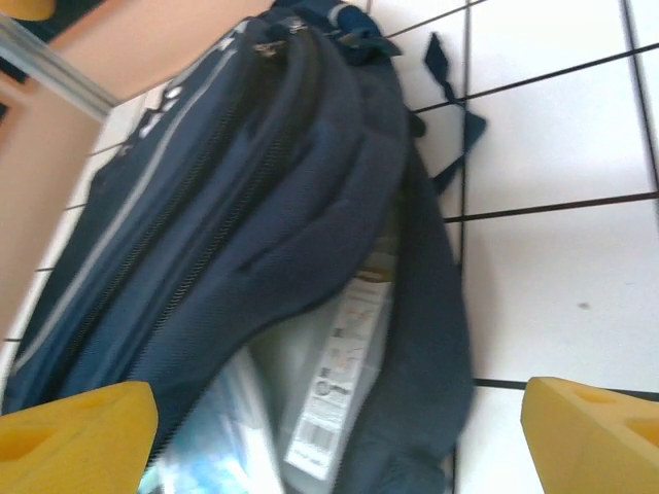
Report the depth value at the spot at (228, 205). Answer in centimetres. about 13.8 centimetres
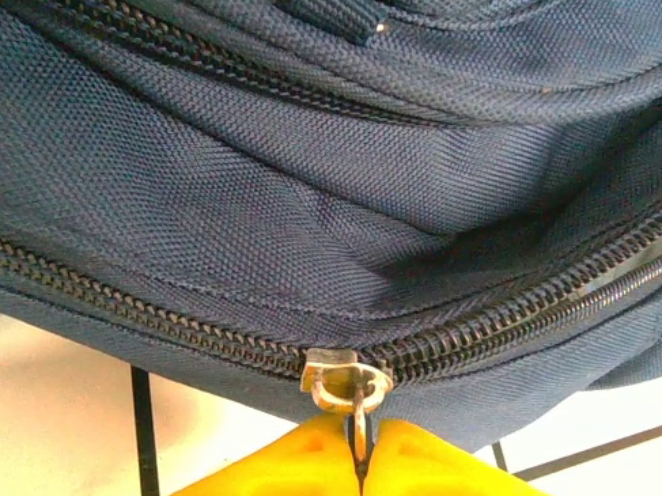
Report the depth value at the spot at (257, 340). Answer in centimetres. about 8.3 centimetres
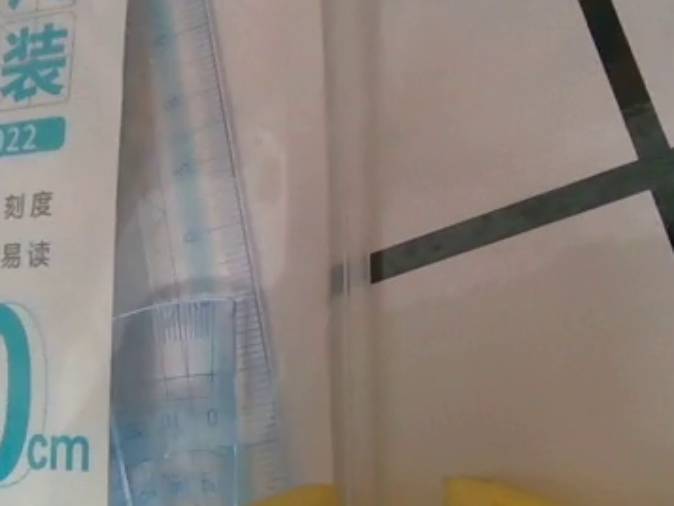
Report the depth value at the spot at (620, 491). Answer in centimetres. about 8.7 centimetres
